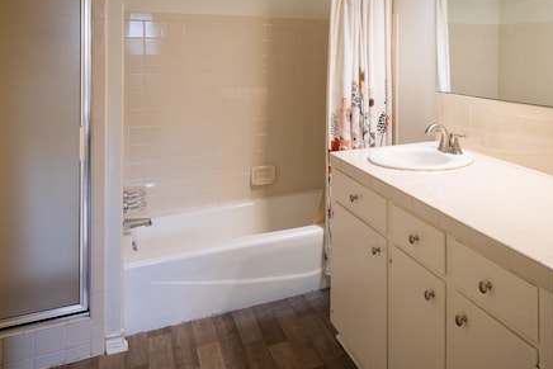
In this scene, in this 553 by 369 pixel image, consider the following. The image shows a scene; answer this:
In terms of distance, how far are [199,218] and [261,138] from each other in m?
0.70

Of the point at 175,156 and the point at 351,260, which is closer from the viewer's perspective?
the point at 351,260

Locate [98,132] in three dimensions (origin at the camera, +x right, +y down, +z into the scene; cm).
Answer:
(-77, -23, 221)

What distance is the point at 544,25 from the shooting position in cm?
175

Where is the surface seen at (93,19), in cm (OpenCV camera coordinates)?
(-77, -70, 214)

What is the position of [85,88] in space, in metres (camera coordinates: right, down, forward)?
(-0.82, -0.42, 2.19)

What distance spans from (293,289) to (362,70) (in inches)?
51.8

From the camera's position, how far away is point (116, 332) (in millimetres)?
2362

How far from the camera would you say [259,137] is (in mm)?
3410

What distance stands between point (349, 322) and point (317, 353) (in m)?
0.28

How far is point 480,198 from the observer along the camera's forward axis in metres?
1.46

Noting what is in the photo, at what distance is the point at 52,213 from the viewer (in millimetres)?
2253

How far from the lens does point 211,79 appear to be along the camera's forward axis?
3.22 meters

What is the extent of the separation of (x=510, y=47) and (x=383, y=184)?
851 mm

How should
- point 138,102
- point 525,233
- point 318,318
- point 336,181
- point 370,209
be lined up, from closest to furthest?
point 525,233 → point 370,209 → point 336,181 → point 318,318 → point 138,102

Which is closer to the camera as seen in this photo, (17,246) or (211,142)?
(17,246)

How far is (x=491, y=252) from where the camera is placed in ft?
3.77

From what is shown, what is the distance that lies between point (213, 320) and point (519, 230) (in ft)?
5.93

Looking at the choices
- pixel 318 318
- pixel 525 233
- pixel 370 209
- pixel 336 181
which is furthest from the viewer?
pixel 318 318

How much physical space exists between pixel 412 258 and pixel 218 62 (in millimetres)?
2151

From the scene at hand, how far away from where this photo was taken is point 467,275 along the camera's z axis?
4.12 feet

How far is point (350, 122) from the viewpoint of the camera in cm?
267
